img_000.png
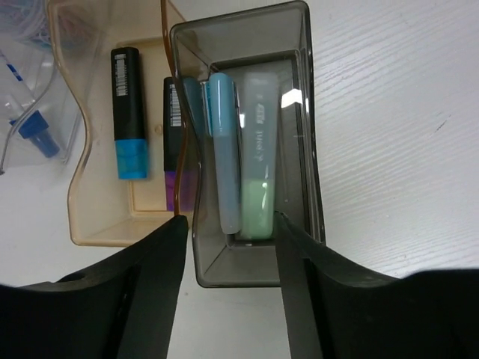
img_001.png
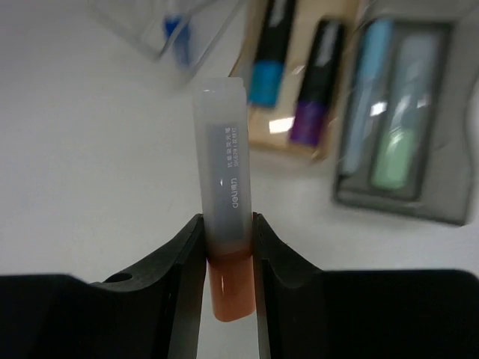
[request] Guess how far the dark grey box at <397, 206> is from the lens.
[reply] 24.0 centimetres
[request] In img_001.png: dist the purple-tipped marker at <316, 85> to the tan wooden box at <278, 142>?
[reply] 5.6 centimetres
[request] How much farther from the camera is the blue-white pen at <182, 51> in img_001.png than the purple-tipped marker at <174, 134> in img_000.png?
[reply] 3.4 centimetres
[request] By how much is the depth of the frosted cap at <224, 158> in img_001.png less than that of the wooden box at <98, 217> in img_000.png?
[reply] 10.2 centimetres
